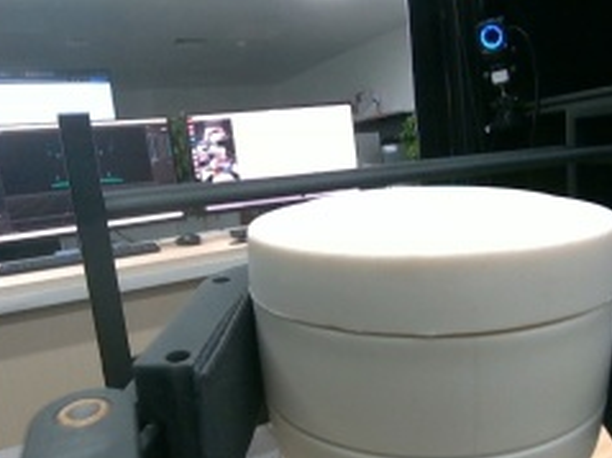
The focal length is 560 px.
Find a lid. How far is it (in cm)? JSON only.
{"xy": [434, 339], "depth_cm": 6.5}
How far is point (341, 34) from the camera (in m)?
5.231
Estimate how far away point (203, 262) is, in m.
1.421
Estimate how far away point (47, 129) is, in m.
1.569
